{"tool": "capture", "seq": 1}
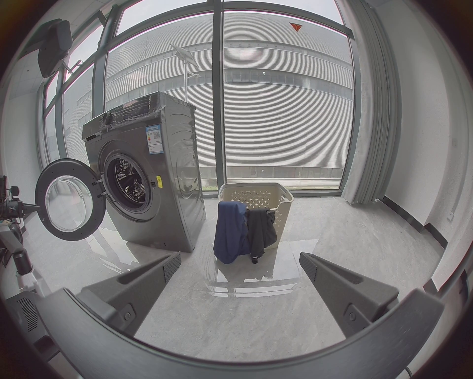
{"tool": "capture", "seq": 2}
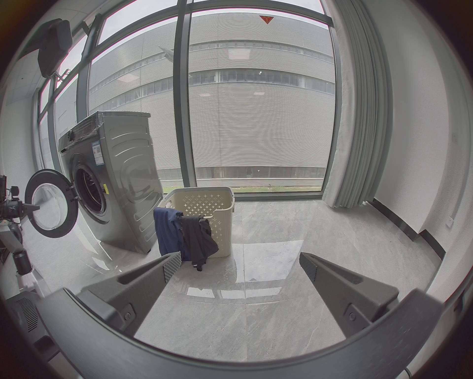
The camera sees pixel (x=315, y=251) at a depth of 69.0 centimeters.
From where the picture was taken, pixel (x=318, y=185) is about 133.1 centimeters away.
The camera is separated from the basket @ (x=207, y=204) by 79.3 centimeters.
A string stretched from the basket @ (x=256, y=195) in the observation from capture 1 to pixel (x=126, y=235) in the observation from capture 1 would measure 95.2 centimeters.
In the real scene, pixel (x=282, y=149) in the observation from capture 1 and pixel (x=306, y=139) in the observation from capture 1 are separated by 27.7 centimeters, point to point.
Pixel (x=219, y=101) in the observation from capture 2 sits 97.5 centimeters from the camera.
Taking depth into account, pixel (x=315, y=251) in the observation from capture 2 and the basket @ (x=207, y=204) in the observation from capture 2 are 75.4 centimeters apart.
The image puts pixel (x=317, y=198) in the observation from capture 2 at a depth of 128.4 centimeters.
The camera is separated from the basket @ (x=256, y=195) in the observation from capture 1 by 82.5 centimeters.
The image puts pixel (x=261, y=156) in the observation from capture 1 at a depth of 124.0 centimeters.
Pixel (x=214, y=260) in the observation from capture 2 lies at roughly 67.6 centimeters from the camera.
